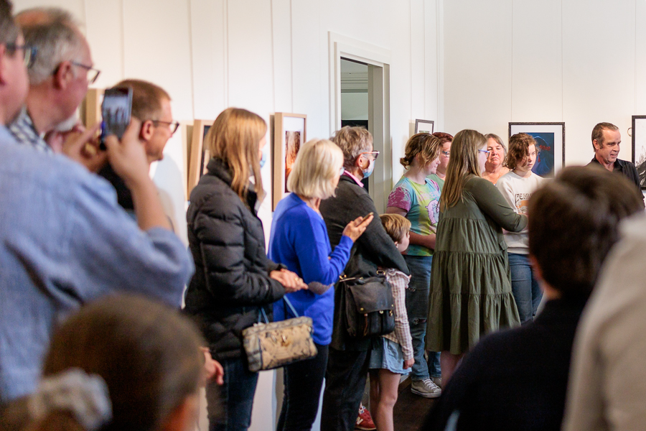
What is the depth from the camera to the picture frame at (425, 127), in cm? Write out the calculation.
Opposite edges: (414, 126), (434, 126)
True span across the line of sight ≈ 21.1 cm
Span in pixels = 434 - 414 = 20 px
Focal length ≈ 590 px
Depth = focal length × true span / span in pixels = 590 × 21.1 / 20 = 622.5 cm
